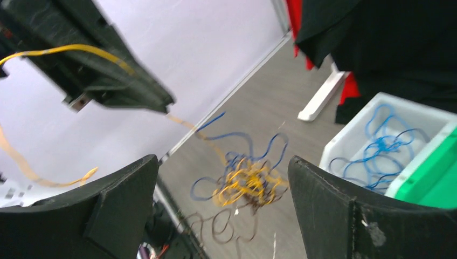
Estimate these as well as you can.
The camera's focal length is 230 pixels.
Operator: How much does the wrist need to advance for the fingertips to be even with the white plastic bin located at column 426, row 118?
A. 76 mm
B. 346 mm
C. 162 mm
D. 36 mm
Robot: C. 162 mm
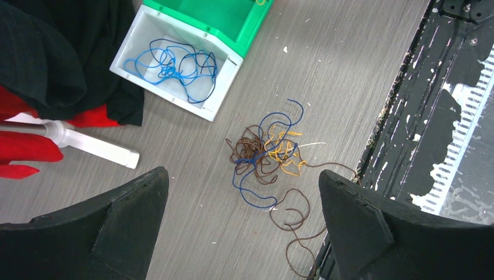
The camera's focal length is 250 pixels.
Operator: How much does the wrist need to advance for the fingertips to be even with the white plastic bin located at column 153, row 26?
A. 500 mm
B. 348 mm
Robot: B. 348 mm
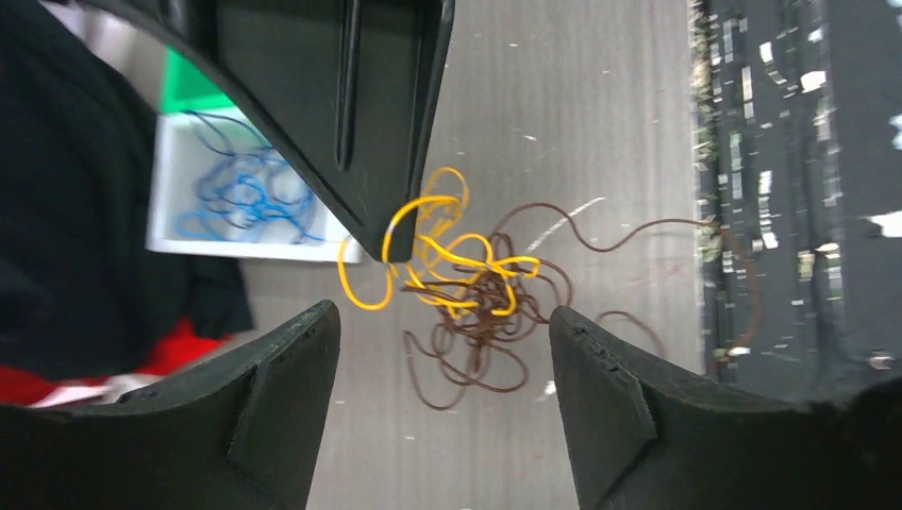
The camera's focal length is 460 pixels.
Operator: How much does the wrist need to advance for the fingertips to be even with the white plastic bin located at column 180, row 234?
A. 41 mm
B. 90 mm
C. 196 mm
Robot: C. 196 mm
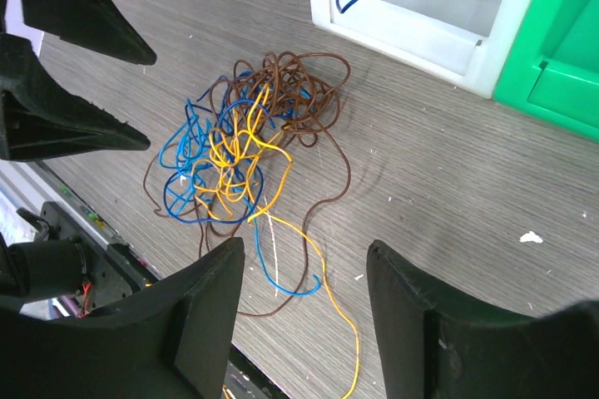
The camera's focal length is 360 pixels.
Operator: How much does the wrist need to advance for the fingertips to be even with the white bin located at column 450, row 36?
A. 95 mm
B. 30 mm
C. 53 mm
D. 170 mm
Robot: A. 95 mm
